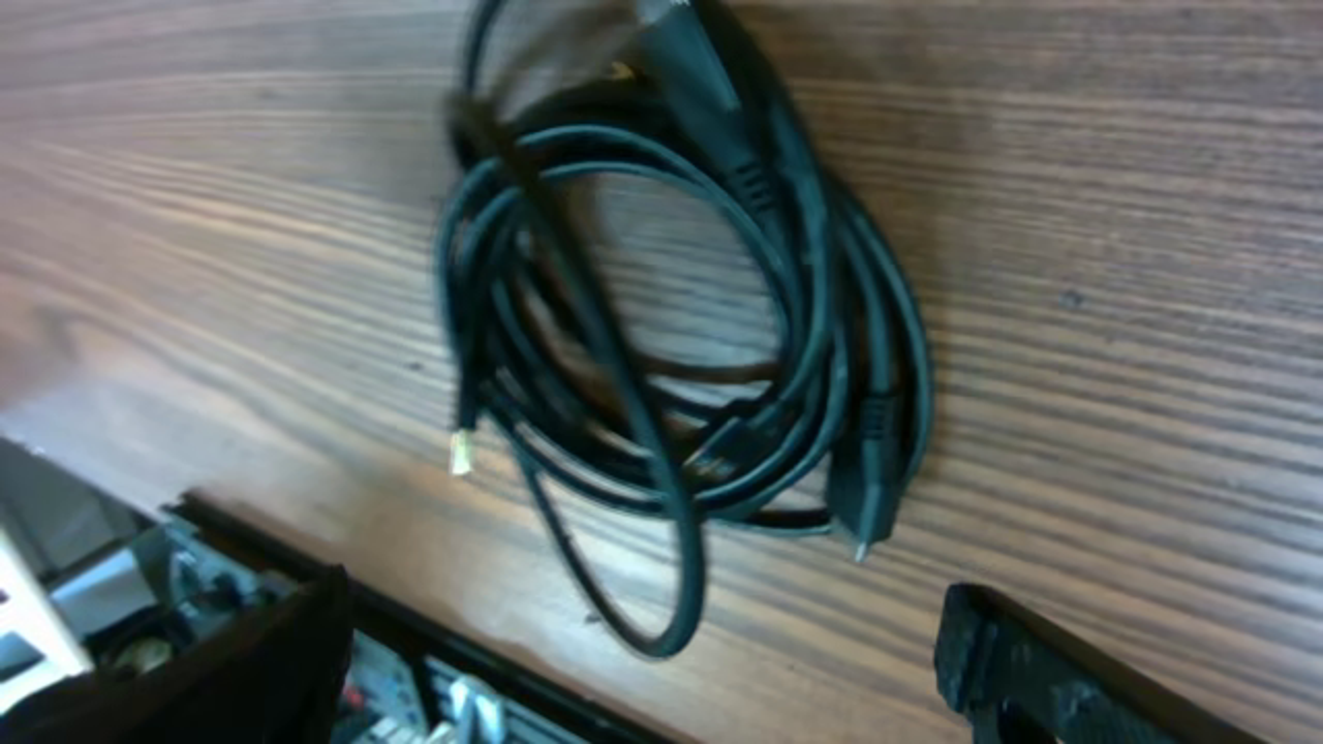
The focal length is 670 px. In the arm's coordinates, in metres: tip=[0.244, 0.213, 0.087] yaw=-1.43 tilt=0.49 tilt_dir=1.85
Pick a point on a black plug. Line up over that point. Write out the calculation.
Black plug: at (865, 453)
Going straight down, the gripper lands at: (713, 527)
Error right in the picture ≈ 0.013 m
Error up in the picture ≈ -0.019 m, ignoring height (the point only appears above the landing spot because of the viewpoint)
Picture right, in the arm's axes = (cos(yaw), sin(yaw)) = (cos(-1.43), sin(-1.43)) = (0.140, -0.990)
Picture up, in the arm's axes = (-sin(yaw), cos(yaw)) = (0.990, 0.140)
Move = error right × picture right + error up × picture up = 0.013 × (0.140, -0.990) + (-0.019) × (0.990, 0.140) = (-0.017, -0.016) m
Goal = tip + move = (0.244, 0.213) + (-0.017, -0.016) = (0.227, 0.197) m
Distance to move = √((-0.017)² + (-0.016)²) = 0.023 m
Already lined up (within 0.02 m)? 0.023 ≥ 0.02, so no
